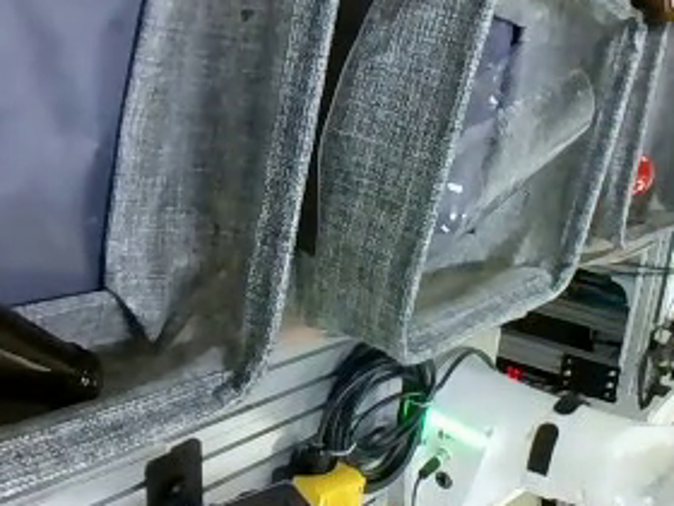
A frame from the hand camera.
(1) the depth at the spot at (68,150) in centimetres?
Solution: 33.9 cm or so.
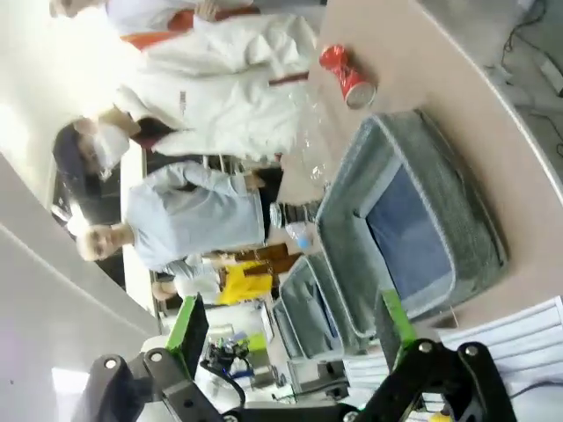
(2) the depth at the spot at (465,127) in centimetres?
Solution: 30.2 cm or so.
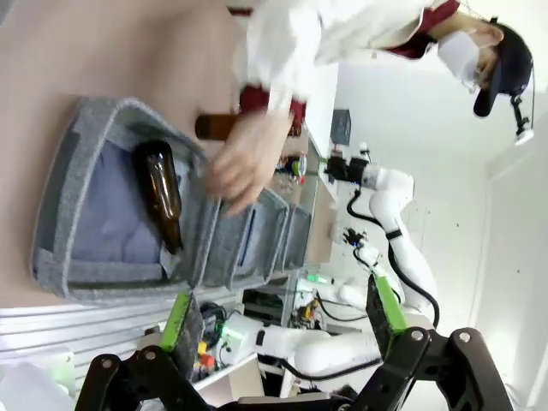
(3) the depth at the spot at (434,398) in centimetres?
Solution: 322.7 cm or so.
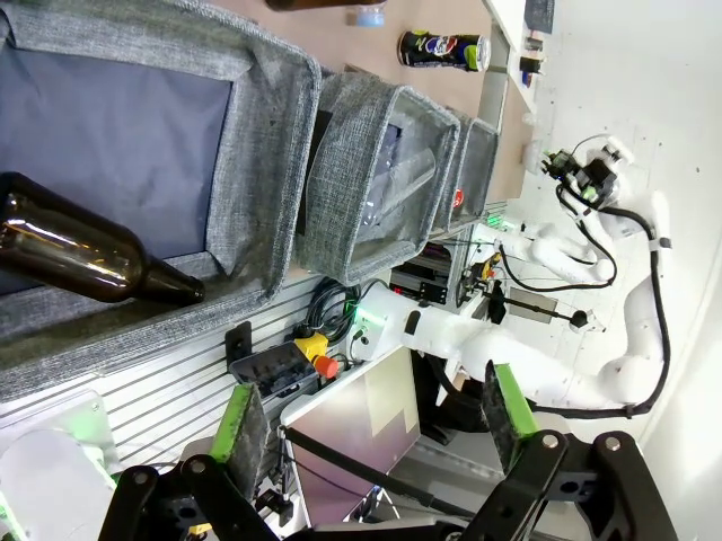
(4) the depth at the spot at (336,100) in centimetres?
Solution: 37.9 cm or so.
